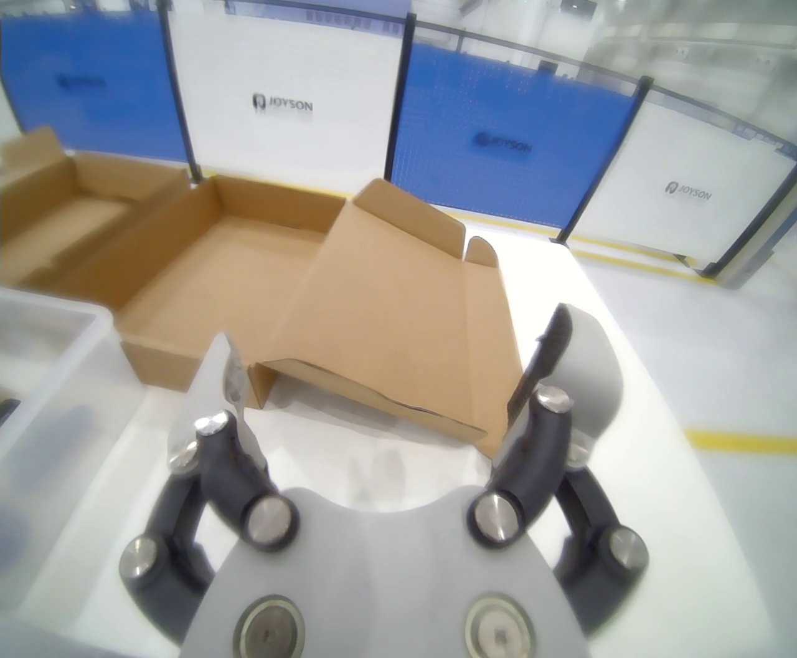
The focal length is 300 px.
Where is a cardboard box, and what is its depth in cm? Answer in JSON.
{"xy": [361, 298], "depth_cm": 33.0}
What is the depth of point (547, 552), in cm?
22.5
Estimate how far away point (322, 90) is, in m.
1.913
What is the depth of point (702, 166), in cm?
210.2
